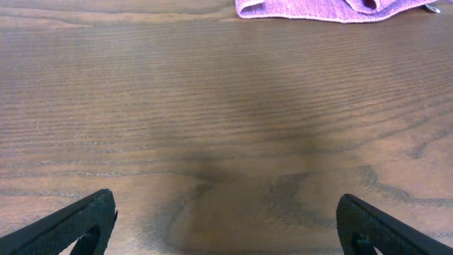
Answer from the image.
end effector lateral offset to the cloth at pixel (337, 10) (inches):
5 to the right
fingers to the cloth at pixel (337, 10) forward along the approach axis (inches):
9
